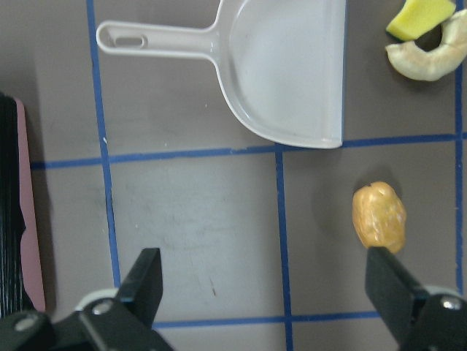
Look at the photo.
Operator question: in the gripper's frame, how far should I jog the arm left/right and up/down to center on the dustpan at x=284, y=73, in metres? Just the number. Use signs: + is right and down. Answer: (0.041, -0.108)
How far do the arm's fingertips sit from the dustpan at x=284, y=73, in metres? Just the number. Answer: 0.339
